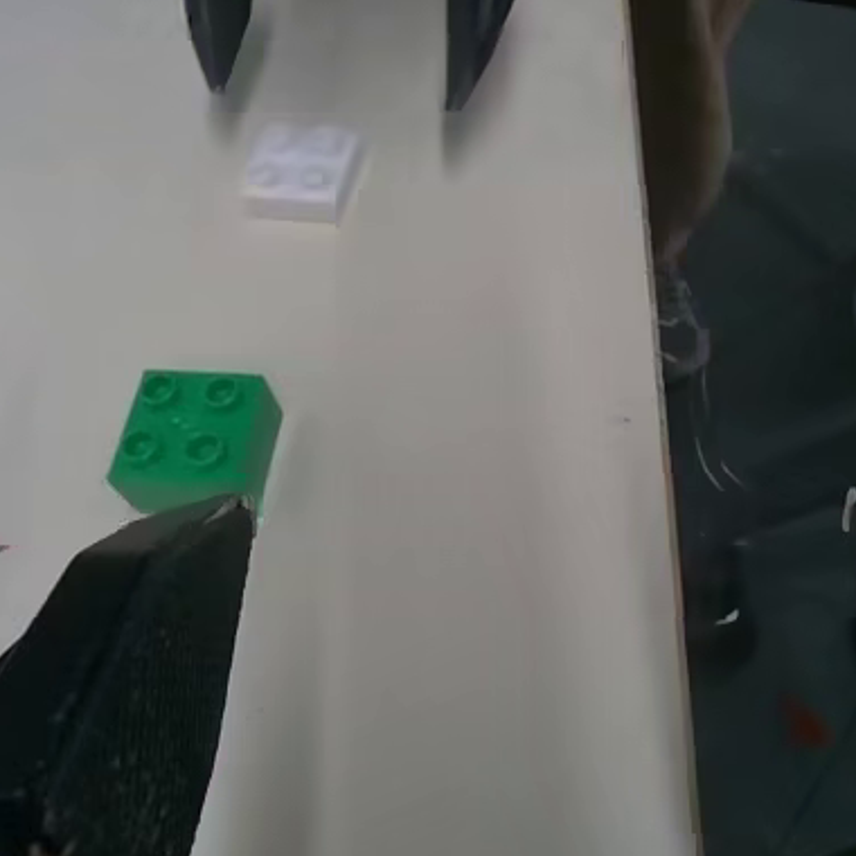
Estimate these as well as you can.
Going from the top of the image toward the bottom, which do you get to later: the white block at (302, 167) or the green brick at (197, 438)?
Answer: the green brick
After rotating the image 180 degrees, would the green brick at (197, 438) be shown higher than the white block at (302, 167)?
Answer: yes
